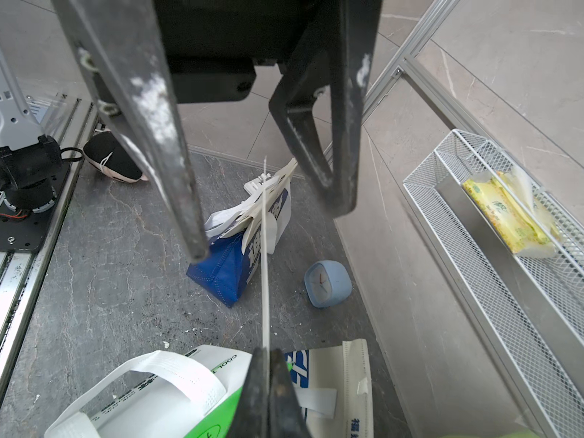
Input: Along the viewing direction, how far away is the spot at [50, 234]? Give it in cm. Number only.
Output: 39.5
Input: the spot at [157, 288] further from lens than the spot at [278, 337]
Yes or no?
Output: No.
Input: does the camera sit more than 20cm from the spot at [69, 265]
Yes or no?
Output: Yes.
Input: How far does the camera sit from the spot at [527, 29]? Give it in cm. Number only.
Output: 49.8
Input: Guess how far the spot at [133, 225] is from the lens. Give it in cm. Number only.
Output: 48.0
